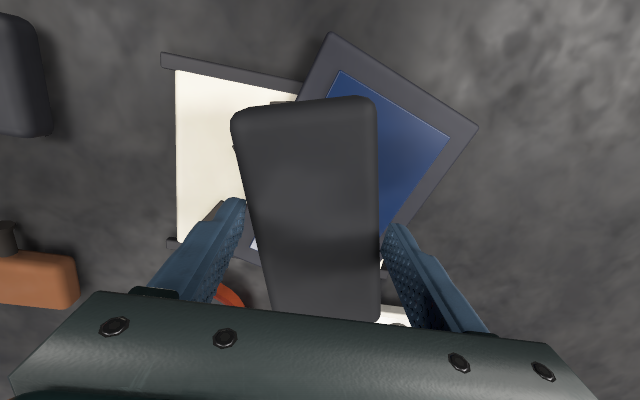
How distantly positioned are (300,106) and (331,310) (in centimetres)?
11.9

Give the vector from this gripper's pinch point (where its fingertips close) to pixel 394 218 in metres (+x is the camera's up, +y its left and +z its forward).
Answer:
(-0.003, -0.074, 0.109)

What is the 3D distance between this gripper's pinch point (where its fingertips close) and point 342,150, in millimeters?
48

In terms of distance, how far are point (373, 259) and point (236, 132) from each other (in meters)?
0.098

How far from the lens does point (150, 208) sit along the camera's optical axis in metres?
0.270

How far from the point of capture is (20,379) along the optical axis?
0.135 ft

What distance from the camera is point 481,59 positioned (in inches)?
8.94

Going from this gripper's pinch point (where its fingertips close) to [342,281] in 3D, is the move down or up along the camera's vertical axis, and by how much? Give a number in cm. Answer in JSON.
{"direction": "down", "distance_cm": 3.2}

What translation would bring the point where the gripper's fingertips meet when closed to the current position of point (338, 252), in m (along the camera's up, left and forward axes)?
(-0.014, -0.012, -0.004)

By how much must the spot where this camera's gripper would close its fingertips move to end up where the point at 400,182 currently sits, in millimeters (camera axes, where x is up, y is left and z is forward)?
(31, -75, 91)

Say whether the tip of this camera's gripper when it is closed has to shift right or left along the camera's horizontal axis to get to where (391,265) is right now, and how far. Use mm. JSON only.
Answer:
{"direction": "right", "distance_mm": 38}

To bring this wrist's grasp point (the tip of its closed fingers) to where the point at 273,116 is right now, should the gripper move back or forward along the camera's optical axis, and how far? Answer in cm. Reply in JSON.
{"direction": "back", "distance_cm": 3.3}

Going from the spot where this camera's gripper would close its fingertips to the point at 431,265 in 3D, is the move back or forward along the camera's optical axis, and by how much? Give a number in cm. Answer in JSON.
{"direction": "back", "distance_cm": 3.5}

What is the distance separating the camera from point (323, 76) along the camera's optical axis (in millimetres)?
209

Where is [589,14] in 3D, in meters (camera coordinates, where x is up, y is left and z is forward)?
(0.149, -0.217, 0.217)

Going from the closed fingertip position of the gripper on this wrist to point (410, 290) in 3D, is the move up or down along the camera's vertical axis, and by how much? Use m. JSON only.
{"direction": "down", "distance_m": 0.024}

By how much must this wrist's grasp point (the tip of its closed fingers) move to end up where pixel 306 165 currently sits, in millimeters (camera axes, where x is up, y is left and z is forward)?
(31, 4, -24)

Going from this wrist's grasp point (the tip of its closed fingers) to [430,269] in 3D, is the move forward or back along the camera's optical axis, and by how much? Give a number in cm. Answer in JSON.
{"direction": "back", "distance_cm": 3.8}

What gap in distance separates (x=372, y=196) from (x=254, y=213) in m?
0.061

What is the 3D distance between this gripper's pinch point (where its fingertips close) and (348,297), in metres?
0.048
